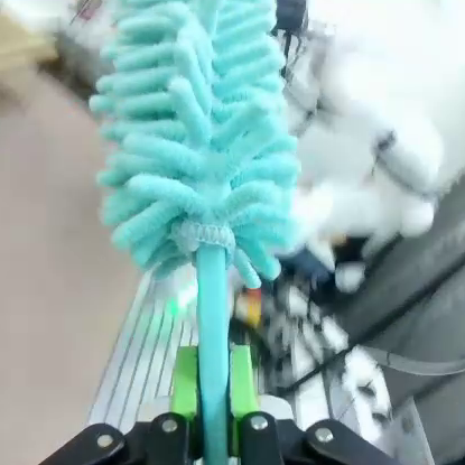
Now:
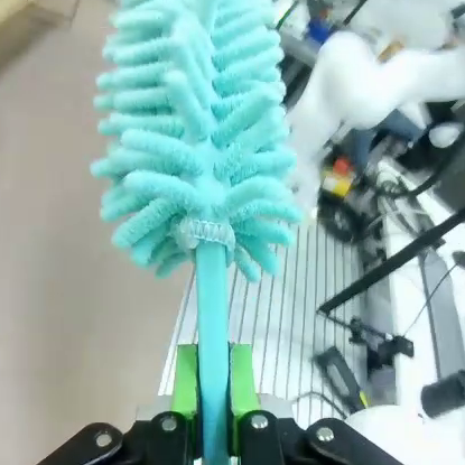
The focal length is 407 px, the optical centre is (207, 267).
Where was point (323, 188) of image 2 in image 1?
[235, 314]
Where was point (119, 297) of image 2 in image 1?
[32, 376]
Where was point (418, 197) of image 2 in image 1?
[323, 332]
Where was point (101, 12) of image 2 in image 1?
[56, 104]
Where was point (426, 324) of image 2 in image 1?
hidden
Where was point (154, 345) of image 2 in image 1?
[62, 431]
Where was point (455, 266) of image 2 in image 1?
[358, 396]
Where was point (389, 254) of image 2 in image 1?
[295, 379]
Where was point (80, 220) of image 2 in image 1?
[3, 292]
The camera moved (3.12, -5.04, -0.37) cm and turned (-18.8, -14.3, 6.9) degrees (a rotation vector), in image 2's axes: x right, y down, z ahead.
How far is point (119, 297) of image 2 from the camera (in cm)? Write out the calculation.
Same point in image 1: (32, 376)
Lens distortion: too large to triangulate
Estimated depth ≈ 53.8 cm
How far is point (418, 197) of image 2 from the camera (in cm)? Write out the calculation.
Same point in image 1: (323, 332)
Lens distortion: too large to triangulate
Estimated depth ≈ 115.8 cm
